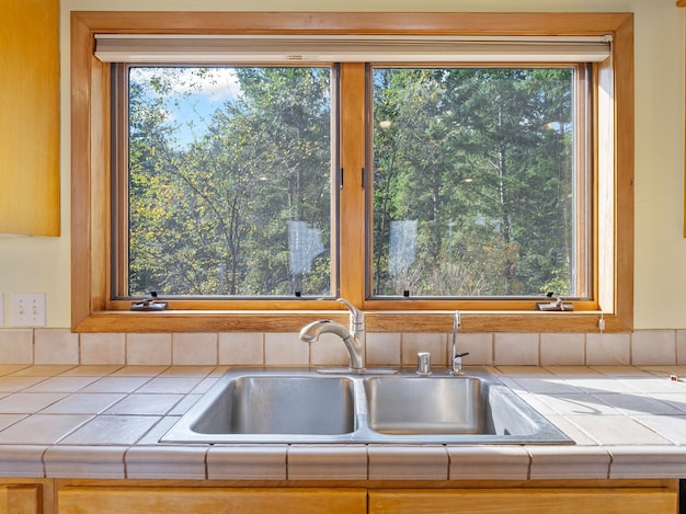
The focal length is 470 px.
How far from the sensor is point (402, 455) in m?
0.93

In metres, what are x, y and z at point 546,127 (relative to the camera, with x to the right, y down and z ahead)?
(0.75, -0.48, 1.73)

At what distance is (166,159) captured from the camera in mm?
1728

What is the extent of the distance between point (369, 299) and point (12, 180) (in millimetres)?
1187

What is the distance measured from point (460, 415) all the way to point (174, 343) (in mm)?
982

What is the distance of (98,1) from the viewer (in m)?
1.60

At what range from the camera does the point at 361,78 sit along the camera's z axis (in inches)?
65.8

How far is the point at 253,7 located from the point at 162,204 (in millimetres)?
768

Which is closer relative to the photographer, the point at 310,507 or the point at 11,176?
the point at 310,507

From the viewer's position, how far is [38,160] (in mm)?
1500

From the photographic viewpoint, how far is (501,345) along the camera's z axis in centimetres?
162

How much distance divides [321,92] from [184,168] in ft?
1.89

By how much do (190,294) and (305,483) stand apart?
38.4 inches

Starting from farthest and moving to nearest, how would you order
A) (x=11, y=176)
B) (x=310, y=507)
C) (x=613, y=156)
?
(x=613, y=156) → (x=11, y=176) → (x=310, y=507)

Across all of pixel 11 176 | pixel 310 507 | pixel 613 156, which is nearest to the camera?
pixel 310 507

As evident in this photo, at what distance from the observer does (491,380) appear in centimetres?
144

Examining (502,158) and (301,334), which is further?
(502,158)

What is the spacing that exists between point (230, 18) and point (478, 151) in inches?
38.9

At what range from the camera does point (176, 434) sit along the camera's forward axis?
101 centimetres

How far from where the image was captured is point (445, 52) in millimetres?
1616

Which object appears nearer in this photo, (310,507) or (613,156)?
(310,507)

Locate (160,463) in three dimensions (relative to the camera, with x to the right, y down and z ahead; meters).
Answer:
(-0.36, 0.41, 0.93)

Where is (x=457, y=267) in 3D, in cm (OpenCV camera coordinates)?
(42, 4, 172)
